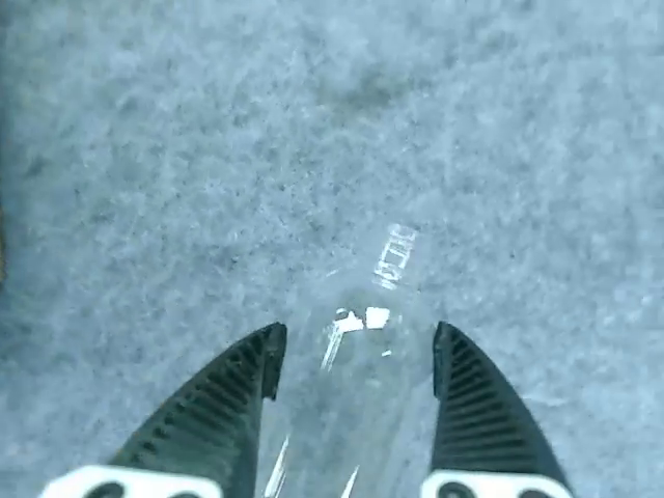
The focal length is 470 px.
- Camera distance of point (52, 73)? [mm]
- ~146 millimetres
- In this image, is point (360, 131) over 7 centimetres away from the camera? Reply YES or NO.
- YES
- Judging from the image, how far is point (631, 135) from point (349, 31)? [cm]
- ~9.9 centimetres
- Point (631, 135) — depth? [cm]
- ~15.6 centimetres
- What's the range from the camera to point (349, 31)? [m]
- ~0.151 metres
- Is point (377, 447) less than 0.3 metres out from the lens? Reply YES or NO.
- YES
